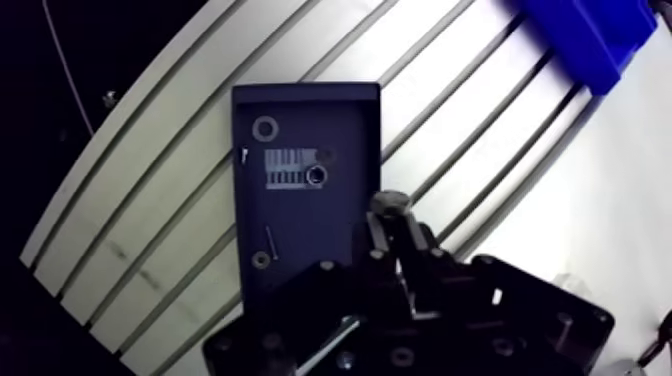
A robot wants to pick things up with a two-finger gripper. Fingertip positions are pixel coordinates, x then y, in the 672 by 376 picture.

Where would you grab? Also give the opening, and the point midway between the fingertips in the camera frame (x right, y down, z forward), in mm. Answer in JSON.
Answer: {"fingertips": [[284, 125], [287, 72]], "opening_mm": 47, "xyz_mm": [-31, -82, 330]}

